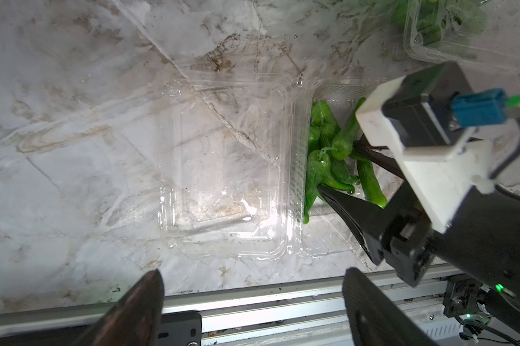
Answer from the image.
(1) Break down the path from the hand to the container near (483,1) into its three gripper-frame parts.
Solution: right 282 mm, up 117 mm and forward 265 mm
